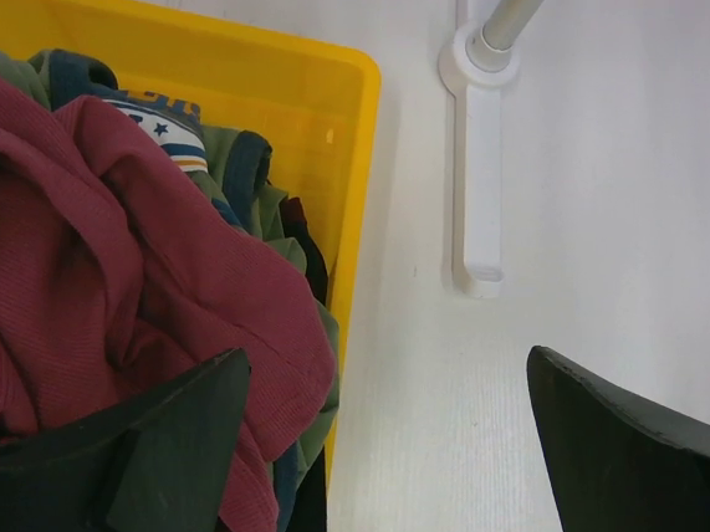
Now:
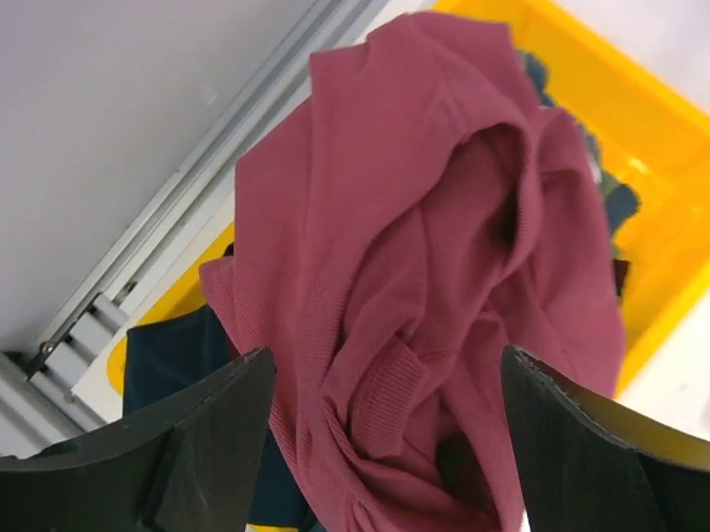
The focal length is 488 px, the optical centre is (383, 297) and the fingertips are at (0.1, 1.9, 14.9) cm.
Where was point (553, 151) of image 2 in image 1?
[99, 146]
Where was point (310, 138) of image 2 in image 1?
out of view
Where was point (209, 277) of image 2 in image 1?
out of view
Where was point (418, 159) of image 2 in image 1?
out of view
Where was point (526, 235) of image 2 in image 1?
[98, 250]
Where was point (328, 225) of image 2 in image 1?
out of view
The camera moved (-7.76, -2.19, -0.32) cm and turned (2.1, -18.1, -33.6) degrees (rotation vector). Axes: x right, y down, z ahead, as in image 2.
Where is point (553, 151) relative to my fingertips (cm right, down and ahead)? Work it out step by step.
Same point in image 1: (99, 146)
Lens distortion: small
With the camera's turn undone = (99, 146) rotated by (-2.1, 18.1, 33.6) degrees = (381, 100)
Disparity in x = 381 - 553 = -172 px
Pixels from centre = 381 - 383 = -2 px
Depth = (focal length · move right - pixels from centre · move ahead) / disparity = (488 · (-7.76) - (-2) · (-0.32)) / (-172) = (-3786.88 - 0.64) / (-172) = -3787.52 / (-172) = 22.0 cm
Right of the camera ≈ 7.8 cm
Down from the camera ≈ -6.7 cm
From the fingertips = (right, down, depth) - fingertips = (7.8, -6.7, 22.0) - (0.1, 1.9, 14.9) = (7.7, -8.6, 7.1) cm
Would the fingertips close on that exact spot? no
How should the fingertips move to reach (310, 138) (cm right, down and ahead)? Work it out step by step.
Same point in image 1: out of view, so can't triangulate
Depth by eye ≈ 22.2 cm
Right of the camera = (x - centre x) · depth / focal length = (310 - 383) · 22.2 / 488 = -3.3 cm
Down from the camera = (y - centre y) · depth / focal length = (138 - 297) · 22.2 / 488 = -7.2 cm
From the fingertips = (right, down, depth) - fingertips = (-3.3, -7.2, 22.2) - (0.1, 1.9, 14.9) = (-3.4, -9.1, 7.3) cm
Would the fingertips close on that exact spot? no
